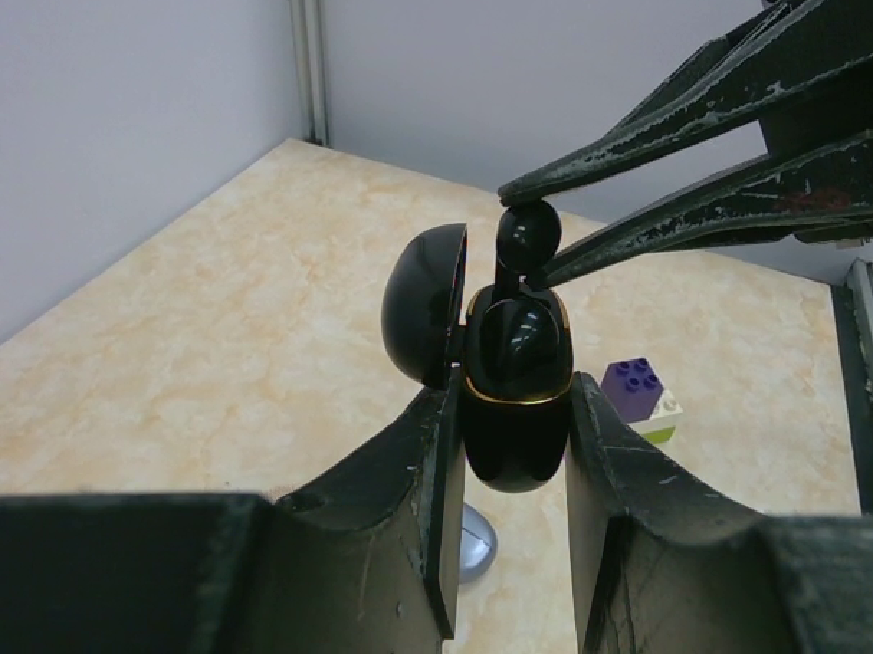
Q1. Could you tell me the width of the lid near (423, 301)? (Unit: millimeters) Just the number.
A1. 15

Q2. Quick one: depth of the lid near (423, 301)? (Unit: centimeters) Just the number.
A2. 12.0

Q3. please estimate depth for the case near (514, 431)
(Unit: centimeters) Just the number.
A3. 11.8

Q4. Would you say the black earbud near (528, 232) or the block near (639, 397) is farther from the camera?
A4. block

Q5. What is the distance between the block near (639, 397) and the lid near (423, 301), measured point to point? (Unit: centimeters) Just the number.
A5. 35.9

